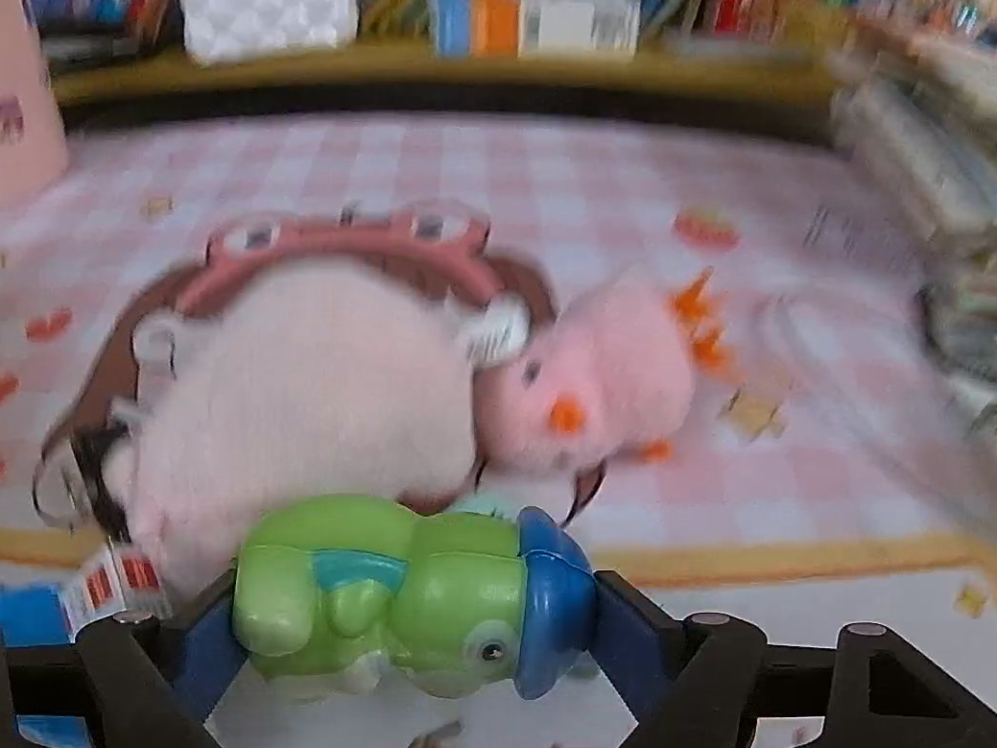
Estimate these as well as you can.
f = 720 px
How long is the toy at (349,587) physically in millimetres? Answer: 62
Could you tell me the width of the toy at (349,587) in millimetres? Answer: 31
